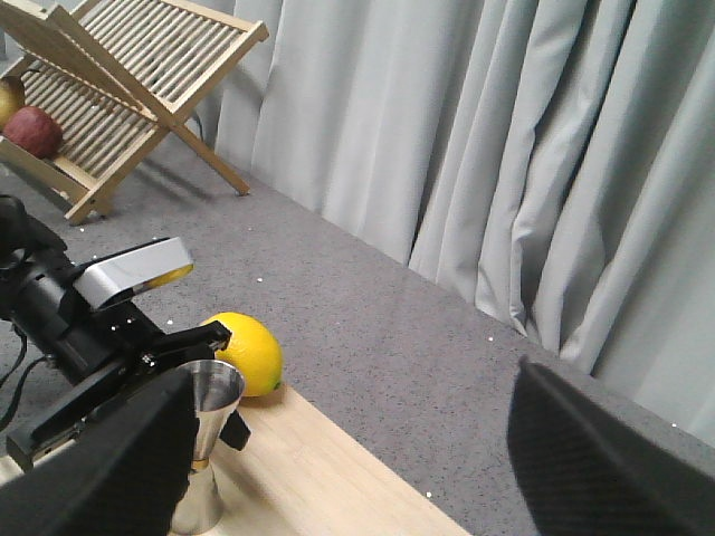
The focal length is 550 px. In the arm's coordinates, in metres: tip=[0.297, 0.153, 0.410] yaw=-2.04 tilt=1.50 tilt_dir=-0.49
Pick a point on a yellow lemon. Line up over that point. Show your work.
Yellow lemon: pixel (251, 351)
Where the gripper would land: below the image
Gap right in the image ~ -0.052 m
Gap up in the image ~ 0.291 m
Image right, in the arm's axes = (cos(yaw), sin(yaw)) = (cos(-2.04), sin(-2.04)) = (-0.452, -0.892)
Image up, in the arm's axes = (-sin(yaw), cos(yaw)) = (0.892, -0.452)
Move = gap right * image right + gap up * image up = -0.052 * (-0.452, -0.892) + 0.291 * (0.892, -0.452) = (0.283, -0.085) m
Goal = tip + move = (0.297, 0.153) + (0.283, -0.085) = (0.580, 0.068) m
Length of the move = sqrt(0.283**2 + (-0.085)**2) = 0.295 m
Lined up before the move (within 0.02 m)? 0.295 >= 0.02, so no
